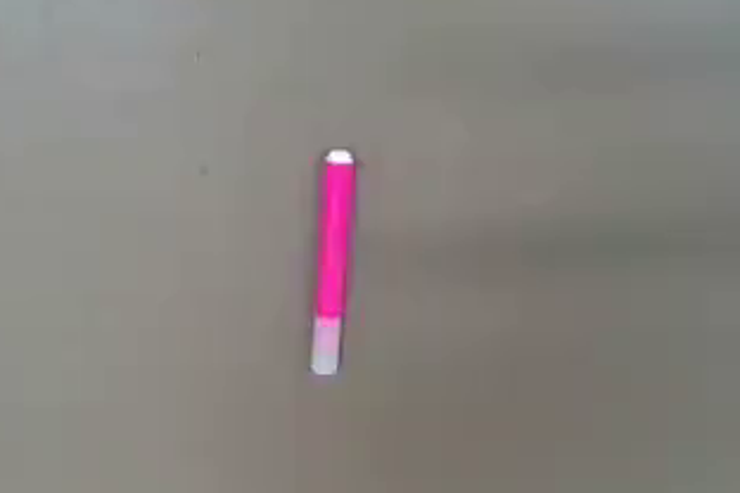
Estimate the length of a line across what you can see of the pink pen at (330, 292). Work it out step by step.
True size ~ 13.4 cm
Edges: (326, 376), (339, 151)
Apparent size = sqrt((339 - 326)**2 + (376 - 151)**2) = 225 px
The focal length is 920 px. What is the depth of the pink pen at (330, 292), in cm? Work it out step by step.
Depth = focal length * true size / apparent size = 920 * 13.4 / 225 = 54.8 cm
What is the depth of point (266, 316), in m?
0.551
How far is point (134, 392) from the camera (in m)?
0.563
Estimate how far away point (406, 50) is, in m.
0.506
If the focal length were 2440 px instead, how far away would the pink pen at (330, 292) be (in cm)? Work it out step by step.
Depth = focal length * true size / apparent size = 2440 * 13.4 / 225 = 145.3 cm
